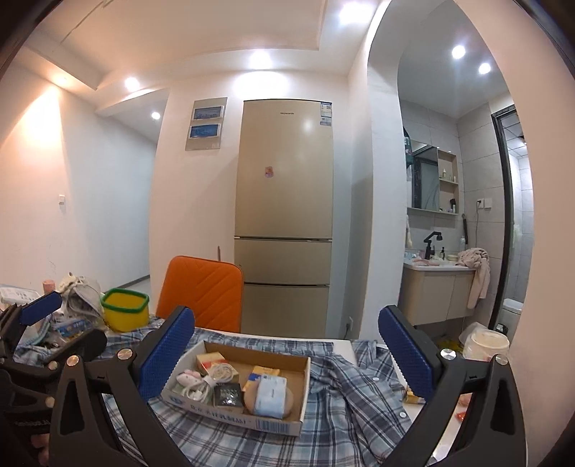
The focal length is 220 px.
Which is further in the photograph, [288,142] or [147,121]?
[147,121]

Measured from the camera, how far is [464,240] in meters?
1.499

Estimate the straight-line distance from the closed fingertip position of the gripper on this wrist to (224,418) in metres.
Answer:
0.272

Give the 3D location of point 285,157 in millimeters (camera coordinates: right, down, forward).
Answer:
(-10, -454, 1121)

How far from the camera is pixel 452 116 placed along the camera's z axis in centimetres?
152.6

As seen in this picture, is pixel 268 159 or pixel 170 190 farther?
pixel 170 190

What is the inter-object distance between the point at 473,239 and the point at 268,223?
1831 millimetres

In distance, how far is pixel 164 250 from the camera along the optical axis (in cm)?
167.1

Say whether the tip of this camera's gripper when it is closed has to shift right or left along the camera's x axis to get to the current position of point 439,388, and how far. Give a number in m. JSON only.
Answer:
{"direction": "right", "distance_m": 0.047}

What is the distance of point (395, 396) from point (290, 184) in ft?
3.409

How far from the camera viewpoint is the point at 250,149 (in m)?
1.117

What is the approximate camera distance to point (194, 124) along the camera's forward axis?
158.3 cm

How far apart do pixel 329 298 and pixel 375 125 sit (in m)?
1.309

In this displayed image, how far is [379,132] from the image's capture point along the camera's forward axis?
3.866 ft

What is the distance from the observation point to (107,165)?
2070 mm

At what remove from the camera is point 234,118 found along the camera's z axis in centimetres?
158.4

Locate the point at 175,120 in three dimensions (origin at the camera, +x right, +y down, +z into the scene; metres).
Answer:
(-1.007, -1.100, 1.582)

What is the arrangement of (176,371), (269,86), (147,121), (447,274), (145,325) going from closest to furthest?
(176,371)
(145,325)
(447,274)
(269,86)
(147,121)

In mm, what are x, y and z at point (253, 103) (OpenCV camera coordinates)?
(-195, -809, 1093)

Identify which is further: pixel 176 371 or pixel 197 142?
pixel 197 142

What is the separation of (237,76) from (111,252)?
8.835ft

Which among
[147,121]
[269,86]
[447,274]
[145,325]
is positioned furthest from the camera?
[147,121]

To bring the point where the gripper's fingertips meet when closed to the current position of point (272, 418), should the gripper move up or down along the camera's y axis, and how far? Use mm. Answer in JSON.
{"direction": "down", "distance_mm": 219}

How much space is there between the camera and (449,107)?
1.425 meters

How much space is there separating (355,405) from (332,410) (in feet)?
0.125

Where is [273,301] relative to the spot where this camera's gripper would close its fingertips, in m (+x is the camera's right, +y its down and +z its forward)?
(-0.075, 0.285, 1.042)

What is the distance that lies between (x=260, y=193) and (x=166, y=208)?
1010 millimetres
